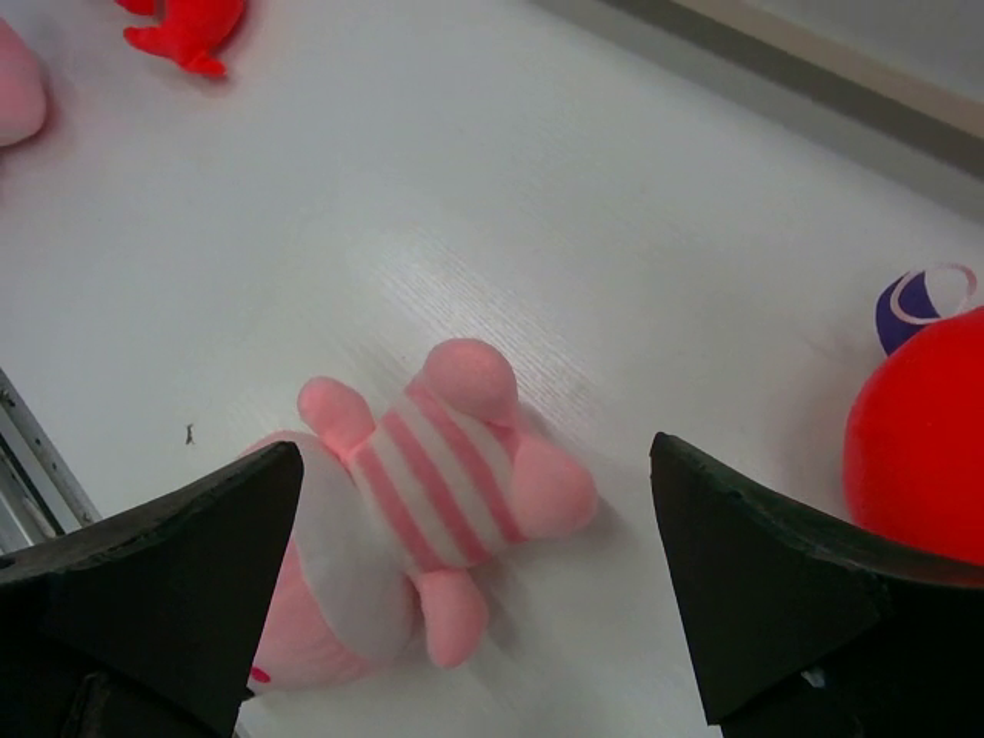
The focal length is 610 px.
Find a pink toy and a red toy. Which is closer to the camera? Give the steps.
Pink toy: pixel (415, 495), depth ~ 24.5 cm
Red toy: pixel (192, 26), depth ~ 39.3 cm
Compare the depths: 24.5 < 39.3
Answer: pink toy
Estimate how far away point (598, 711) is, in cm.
27.1
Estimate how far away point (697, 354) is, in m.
0.301
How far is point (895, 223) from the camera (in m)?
0.297
